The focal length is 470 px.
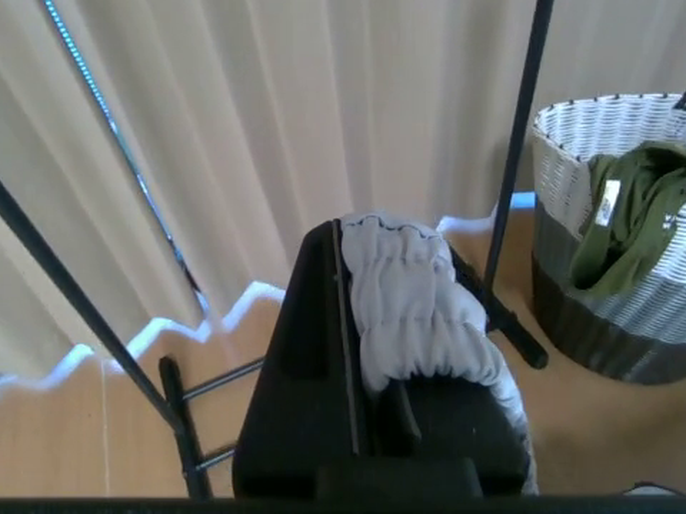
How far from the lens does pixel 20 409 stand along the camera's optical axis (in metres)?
1.030

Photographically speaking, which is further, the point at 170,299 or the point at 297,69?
the point at 170,299

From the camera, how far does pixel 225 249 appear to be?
3.397ft

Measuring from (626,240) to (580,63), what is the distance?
1.776 feet

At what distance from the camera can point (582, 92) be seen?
106.1 cm

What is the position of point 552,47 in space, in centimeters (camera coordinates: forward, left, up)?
(95.2, -41.7, 42.1)

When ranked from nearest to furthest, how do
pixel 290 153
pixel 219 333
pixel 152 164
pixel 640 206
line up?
1. pixel 640 206
2. pixel 152 164
3. pixel 290 153
4. pixel 219 333

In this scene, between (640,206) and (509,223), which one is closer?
(640,206)

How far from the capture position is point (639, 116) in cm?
86.3

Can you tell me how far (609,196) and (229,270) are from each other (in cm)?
77.5

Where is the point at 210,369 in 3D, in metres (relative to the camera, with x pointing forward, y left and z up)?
(1.068, 0.313, -0.261)

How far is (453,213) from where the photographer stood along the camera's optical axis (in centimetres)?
122.0

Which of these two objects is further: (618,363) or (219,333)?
(219,333)

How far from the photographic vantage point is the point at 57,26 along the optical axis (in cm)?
59.4

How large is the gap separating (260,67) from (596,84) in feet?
2.492

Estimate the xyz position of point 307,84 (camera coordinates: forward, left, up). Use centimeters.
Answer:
(81.8, 6.5, 30.6)

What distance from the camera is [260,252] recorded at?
1058 mm

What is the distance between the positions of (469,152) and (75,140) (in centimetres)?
80.5

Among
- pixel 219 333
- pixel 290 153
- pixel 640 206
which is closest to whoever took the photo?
pixel 640 206

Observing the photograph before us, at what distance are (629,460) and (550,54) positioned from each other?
787mm

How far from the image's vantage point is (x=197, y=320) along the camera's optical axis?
1099mm

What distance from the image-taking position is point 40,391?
105.4 centimetres

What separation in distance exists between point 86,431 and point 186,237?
0.496 m
